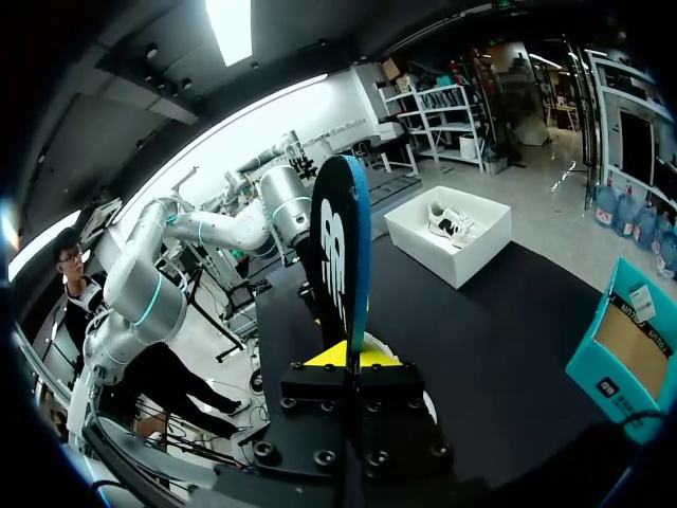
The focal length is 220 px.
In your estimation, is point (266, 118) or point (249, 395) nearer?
point (249, 395)

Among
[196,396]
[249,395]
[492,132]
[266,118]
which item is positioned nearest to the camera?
[196,396]

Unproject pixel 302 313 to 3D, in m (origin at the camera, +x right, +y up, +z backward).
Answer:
(-0.200, -0.204, -0.816)

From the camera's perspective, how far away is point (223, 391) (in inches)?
61.49

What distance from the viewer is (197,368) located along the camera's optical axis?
1910mm

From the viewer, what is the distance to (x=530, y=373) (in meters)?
0.338

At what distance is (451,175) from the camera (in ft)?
10.317

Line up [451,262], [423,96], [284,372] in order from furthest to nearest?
[423,96] > [284,372] > [451,262]

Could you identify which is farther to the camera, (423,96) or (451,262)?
(423,96)

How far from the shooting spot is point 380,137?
3617 mm

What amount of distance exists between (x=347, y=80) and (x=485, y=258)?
201.77 inches

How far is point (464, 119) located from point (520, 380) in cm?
427.9

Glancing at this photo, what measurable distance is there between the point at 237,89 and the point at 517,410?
5.379 m

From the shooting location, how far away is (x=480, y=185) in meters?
2.563

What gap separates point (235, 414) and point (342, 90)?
5665mm

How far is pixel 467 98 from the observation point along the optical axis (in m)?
2.229

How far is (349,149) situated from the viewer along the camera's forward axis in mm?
3477

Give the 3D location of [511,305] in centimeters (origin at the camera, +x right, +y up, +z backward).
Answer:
(43.4, -12.4, -49.4)

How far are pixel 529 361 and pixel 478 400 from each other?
0.509ft

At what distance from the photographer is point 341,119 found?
4.138 m

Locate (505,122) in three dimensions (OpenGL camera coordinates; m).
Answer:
(2.574, 2.360, -2.586)

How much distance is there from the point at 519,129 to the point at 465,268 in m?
4.905

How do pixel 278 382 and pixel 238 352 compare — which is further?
pixel 238 352
